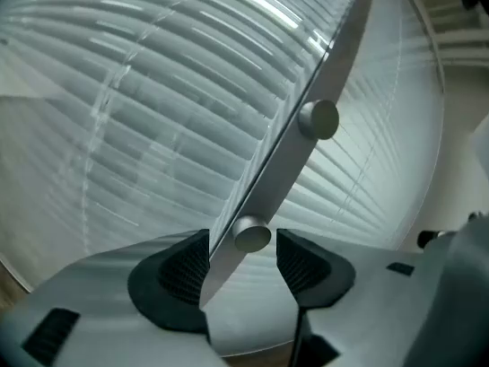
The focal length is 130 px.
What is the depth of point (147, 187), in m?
0.11
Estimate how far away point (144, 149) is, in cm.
10.3
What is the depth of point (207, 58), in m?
0.10
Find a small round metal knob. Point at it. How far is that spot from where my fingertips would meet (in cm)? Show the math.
Where the fingertips would meet: at (254, 227), depth ~ 11.0 cm
Small round metal knob: at (250, 234), depth ~ 9.4 cm
Ahead = object depth - fingertip depth = 9.4 - 11.0 = -1.6 cm
Right of the fingertips ~ -0.4 cm
Down from the fingertips ~ -0.2 cm
Total distance = sqrt(ahead**2 + right**2 + down**2) = sqrt((-1.6)**2 + (-0.4)**2 + (-0.2)**2) = 1.7 cm
